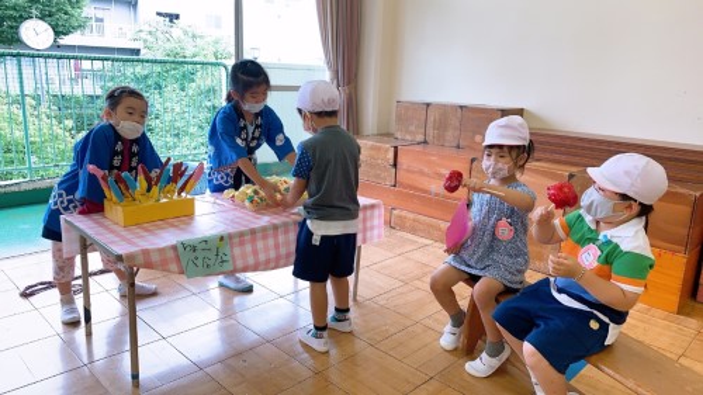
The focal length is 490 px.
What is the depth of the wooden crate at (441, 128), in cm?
398.0
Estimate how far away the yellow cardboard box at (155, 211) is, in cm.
194.7
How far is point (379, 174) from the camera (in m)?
4.195
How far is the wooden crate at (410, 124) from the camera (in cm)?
425.4
